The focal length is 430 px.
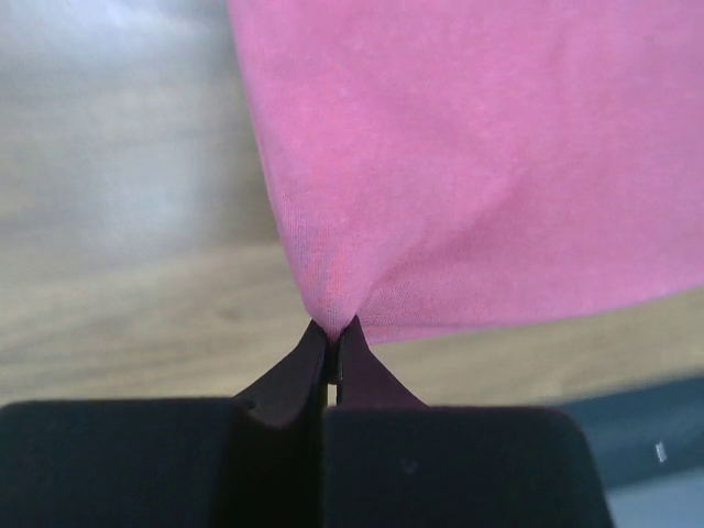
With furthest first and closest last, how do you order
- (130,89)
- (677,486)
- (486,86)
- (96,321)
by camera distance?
(677,486) → (96,321) → (486,86) → (130,89)

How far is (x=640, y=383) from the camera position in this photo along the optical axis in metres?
0.302

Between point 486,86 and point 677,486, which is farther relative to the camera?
point 677,486

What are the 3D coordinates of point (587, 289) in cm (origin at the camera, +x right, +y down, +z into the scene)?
(13.1, 1.1, 24.1)

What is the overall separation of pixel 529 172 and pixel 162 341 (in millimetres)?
199

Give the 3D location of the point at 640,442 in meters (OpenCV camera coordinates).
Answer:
(0.221, 0.133, 0.329)

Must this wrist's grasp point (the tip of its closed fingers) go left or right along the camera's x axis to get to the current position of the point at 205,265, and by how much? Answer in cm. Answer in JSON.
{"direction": "left", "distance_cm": 6.5}

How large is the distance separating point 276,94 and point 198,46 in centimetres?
3.3

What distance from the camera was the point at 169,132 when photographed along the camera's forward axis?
6.75 inches

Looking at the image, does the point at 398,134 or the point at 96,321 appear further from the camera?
the point at 96,321

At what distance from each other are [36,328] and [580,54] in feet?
0.907

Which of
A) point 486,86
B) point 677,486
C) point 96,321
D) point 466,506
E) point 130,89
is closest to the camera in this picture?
point 466,506

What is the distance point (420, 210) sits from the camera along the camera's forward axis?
19.3 cm

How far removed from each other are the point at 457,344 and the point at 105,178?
19.8cm

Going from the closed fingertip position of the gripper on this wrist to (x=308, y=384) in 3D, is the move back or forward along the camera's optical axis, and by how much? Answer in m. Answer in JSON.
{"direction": "back", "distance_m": 0.064}

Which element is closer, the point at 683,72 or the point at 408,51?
the point at 408,51

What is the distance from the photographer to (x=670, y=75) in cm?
19.5

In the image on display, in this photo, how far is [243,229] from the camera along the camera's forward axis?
196 millimetres

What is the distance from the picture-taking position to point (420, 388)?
26.6cm

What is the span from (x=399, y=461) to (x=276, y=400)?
0.049m

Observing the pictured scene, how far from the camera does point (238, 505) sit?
39mm

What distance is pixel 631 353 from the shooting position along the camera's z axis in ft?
0.932

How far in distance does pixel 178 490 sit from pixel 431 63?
18.1cm

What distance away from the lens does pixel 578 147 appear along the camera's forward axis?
0.204m

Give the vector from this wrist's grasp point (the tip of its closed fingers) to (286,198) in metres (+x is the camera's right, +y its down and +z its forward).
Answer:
(-0.023, -0.046, 0.031)

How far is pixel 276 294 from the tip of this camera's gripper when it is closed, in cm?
7.4

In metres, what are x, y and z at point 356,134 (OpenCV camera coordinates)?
(0.001, -0.057, 0.181)
